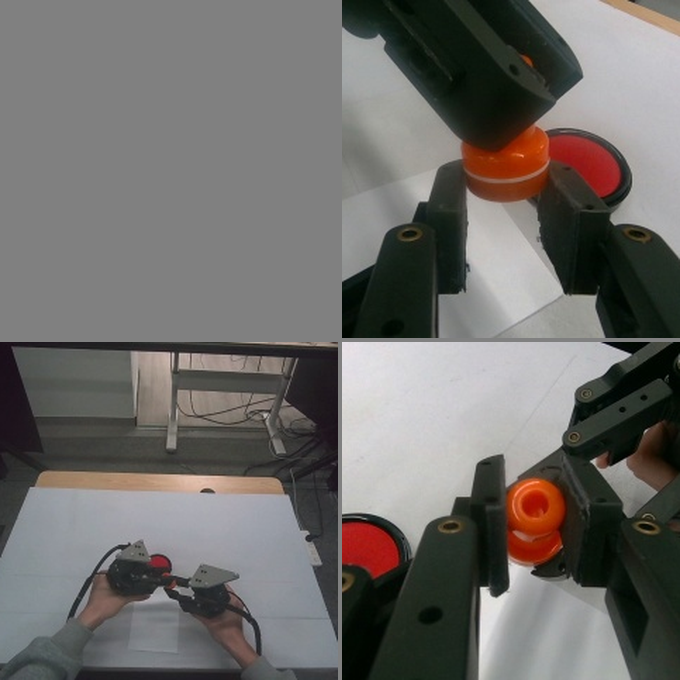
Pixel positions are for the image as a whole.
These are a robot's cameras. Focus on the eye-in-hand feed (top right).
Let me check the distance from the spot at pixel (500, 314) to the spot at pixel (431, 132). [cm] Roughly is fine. ~13 centimetres
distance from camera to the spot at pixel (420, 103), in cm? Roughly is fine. ~24 centimetres
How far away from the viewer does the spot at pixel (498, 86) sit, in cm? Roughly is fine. ~6 centimetres
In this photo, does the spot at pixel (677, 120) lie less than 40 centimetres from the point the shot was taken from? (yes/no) yes
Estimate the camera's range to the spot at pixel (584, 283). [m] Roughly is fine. ~0.08 metres
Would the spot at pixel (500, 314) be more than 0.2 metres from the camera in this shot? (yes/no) no
